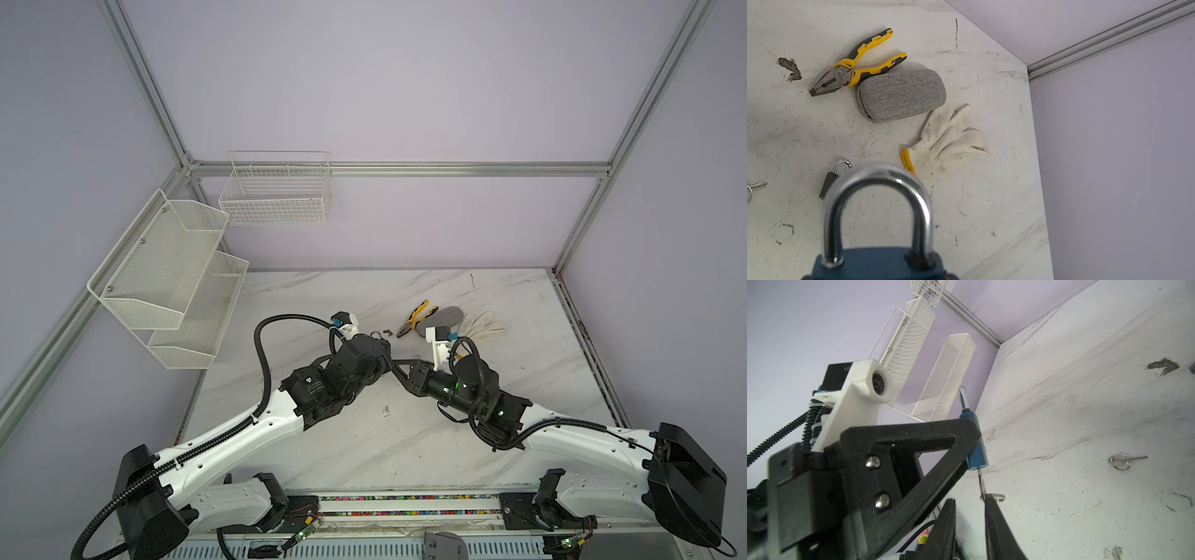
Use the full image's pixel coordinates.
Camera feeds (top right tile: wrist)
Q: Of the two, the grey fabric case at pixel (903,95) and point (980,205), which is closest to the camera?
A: the grey fabric case at pixel (903,95)
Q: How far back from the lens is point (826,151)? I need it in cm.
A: 32.1cm
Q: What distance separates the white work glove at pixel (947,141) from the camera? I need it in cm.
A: 48.7cm
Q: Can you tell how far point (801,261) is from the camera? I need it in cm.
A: 27.4cm
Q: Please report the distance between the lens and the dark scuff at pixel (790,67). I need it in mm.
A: 305mm
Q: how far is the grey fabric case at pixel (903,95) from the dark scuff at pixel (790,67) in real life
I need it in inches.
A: 5.8in
